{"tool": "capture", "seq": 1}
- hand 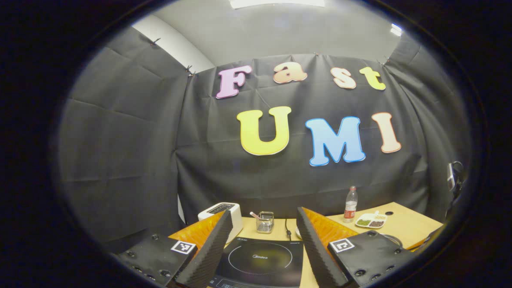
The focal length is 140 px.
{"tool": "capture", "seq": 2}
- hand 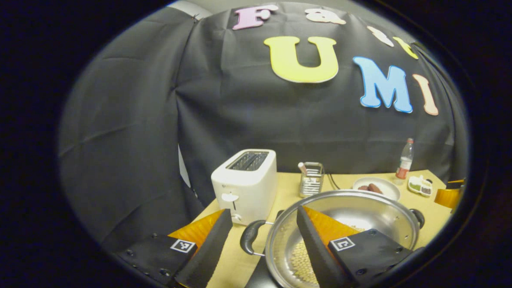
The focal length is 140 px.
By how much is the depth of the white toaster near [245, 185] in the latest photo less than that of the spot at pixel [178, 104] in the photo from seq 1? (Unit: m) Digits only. 0.763
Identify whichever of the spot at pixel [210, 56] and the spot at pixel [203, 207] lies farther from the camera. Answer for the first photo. spot at pixel [210, 56]
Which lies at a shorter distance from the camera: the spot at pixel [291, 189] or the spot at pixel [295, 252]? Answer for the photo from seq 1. spot at pixel [295, 252]
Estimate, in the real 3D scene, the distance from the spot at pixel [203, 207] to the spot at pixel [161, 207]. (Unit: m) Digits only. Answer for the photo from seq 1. 0.313
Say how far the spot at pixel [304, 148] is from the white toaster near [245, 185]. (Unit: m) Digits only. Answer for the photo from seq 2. 0.400
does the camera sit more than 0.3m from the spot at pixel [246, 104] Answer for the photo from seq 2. yes
